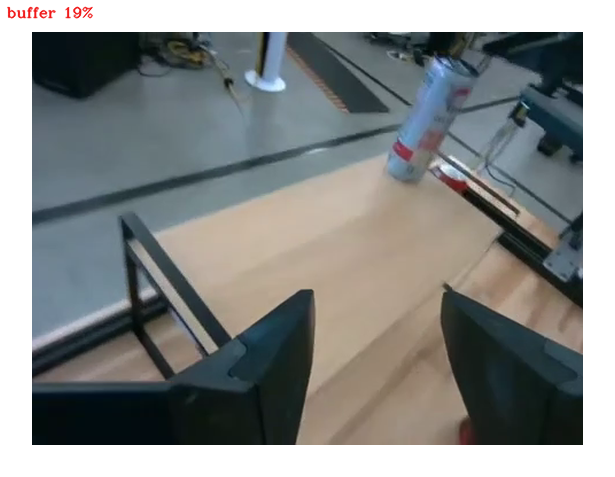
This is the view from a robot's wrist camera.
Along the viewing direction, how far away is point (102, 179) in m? approximately 1.74 meters
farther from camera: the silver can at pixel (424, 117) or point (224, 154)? point (224, 154)
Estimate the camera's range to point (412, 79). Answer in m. approximately 3.53 meters
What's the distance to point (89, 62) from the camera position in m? approximately 2.07 meters
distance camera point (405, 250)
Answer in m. approximately 0.41 meters
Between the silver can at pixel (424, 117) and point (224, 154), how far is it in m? approximately 1.77 meters
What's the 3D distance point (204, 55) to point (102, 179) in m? approximately 1.48 meters
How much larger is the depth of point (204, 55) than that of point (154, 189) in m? approximately 0.99 meters
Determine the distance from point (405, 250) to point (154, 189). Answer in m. approximately 1.60 meters
